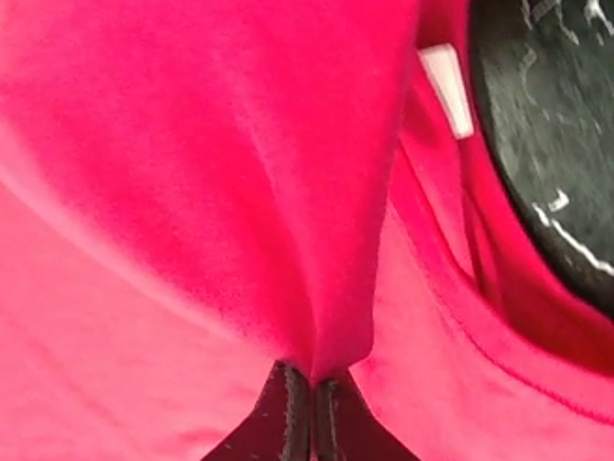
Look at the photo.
How far into the scene is the point at column 422, row 210, counting from the camera? [centimetres] Just the number.
21.4

closest to cam between the point at column 169, row 452 and the point at column 218, row 240?
point at column 218, row 240

If you stretched a string from the point at column 302, row 259 straight to the point at column 457, row 252, how long would it be? [centimetres] Just the number.
7.6

Looking at this photo, what's the depth of the point at column 131, row 96? [centimetres] Just the number.
18.7

Depth to the point at column 302, row 259, please. [centimetres] Just the number.
15.5

